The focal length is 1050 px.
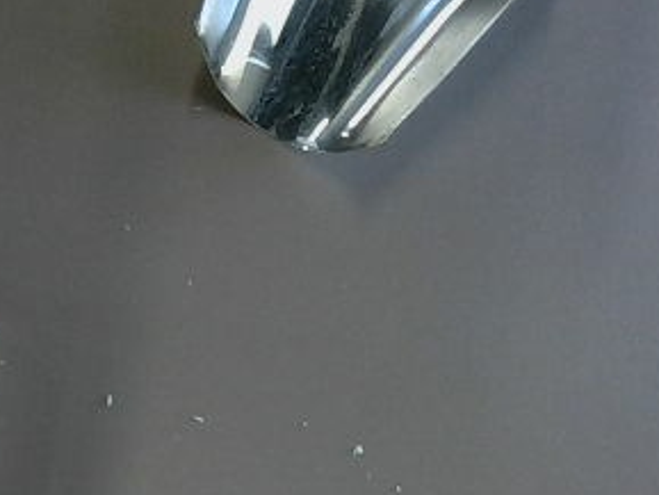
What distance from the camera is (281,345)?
33.7 centimetres

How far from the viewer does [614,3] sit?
0.350 metres

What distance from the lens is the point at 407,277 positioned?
34.1cm

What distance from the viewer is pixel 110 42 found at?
0.336m

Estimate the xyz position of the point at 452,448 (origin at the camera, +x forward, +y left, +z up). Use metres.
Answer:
(0.340, -0.039, -0.064)

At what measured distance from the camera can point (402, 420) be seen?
339 millimetres

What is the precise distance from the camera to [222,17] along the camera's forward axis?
1.045 ft

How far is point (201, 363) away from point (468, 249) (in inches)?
3.67

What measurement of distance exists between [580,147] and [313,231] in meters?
0.090

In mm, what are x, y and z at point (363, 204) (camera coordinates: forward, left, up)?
(341, -11, 14)

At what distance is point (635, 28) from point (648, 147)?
0.127 feet

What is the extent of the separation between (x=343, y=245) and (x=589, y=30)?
10.6cm

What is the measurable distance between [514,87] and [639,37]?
0.044 metres

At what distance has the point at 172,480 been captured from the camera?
1.090ft

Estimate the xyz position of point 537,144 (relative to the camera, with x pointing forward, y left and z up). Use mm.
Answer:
(346, -67, 33)

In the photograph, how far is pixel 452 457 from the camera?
0.340 metres

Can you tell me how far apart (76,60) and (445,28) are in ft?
0.384

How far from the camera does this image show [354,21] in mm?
325
